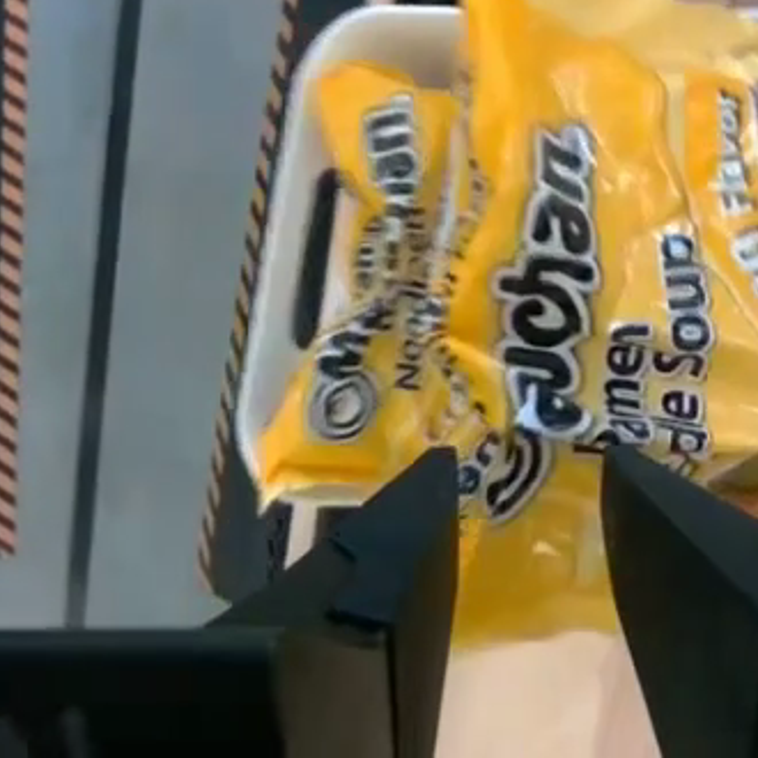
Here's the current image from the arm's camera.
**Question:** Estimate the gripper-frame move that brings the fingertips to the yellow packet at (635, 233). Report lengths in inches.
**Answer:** right by 0.8, then up by 1.2, then forward by 1.1

